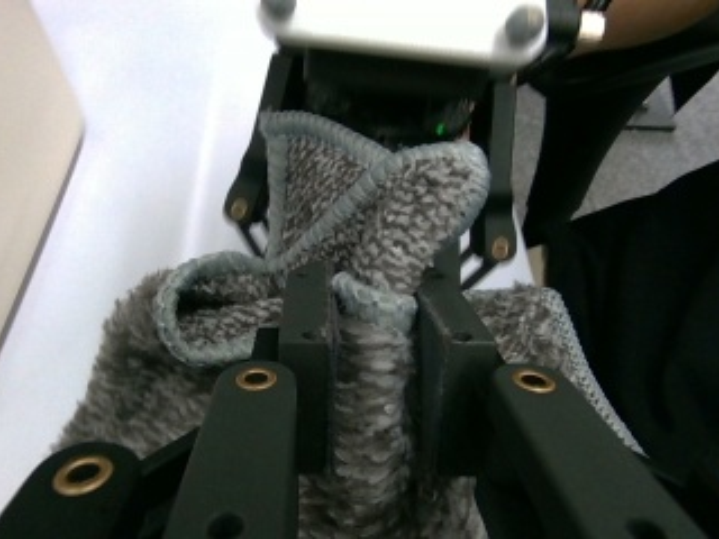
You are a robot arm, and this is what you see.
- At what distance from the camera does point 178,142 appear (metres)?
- 0.335 m
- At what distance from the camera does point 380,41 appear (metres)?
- 0.121 m
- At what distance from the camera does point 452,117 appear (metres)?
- 0.145 m
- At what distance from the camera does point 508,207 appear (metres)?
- 0.152 m
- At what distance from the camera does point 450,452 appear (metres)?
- 0.079 m
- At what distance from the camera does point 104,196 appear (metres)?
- 0.308 m
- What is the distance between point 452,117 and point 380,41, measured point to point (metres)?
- 0.034 m
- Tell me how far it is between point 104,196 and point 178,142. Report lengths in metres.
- 0.064 m
